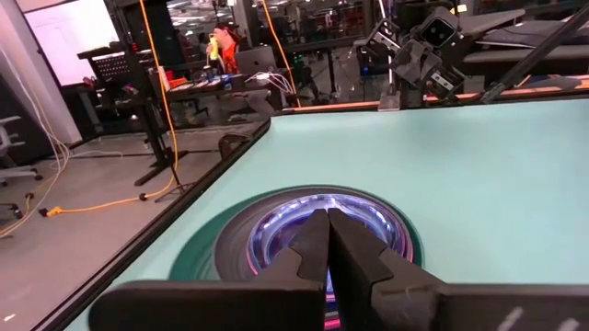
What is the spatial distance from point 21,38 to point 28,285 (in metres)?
3.586

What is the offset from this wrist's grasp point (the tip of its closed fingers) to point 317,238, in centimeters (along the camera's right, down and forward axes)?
(-0.5, 0.0, -3.1)

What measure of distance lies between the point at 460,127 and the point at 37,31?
488.7 centimetres

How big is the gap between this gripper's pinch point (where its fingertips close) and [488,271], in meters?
0.247

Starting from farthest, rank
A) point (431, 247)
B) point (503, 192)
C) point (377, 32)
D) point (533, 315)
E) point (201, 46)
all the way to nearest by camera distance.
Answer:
point (201, 46) > point (377, 32) > point (503, 192) > point (431, 247) > point (533, 315)

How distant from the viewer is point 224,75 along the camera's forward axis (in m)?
2.451

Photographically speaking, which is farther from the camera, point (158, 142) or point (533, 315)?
point (158, 142)

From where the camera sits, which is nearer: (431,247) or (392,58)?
(431,247)

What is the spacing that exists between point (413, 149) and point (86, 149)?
506.9cm

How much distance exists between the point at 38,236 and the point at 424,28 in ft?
9.881

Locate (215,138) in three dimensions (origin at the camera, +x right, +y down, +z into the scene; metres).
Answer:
(-1.056, -0.392, 3.871)

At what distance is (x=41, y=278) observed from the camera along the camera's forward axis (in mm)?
1857

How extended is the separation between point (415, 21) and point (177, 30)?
12.681 feet

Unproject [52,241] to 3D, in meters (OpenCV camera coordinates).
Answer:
(-1.854, 0.554, 2.237)

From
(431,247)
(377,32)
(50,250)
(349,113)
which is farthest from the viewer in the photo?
(50,250)

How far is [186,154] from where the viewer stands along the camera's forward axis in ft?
11.335

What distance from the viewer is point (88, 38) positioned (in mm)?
3541

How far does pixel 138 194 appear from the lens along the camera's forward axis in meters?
2.707

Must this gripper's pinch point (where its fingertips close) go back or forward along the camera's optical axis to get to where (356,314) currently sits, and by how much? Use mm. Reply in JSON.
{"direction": "back", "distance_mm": 40}

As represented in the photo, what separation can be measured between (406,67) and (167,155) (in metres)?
3.105

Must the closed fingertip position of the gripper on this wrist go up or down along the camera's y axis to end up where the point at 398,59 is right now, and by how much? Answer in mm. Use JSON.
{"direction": "up", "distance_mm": 206}

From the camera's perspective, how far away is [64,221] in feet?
8.172

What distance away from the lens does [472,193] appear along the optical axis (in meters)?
0.388

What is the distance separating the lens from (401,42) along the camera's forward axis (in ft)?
1.689

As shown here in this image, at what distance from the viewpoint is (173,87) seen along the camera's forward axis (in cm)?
243.1

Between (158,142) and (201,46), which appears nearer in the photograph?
(158,142)

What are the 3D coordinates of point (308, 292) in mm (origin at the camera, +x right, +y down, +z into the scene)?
(1, 15, 35)
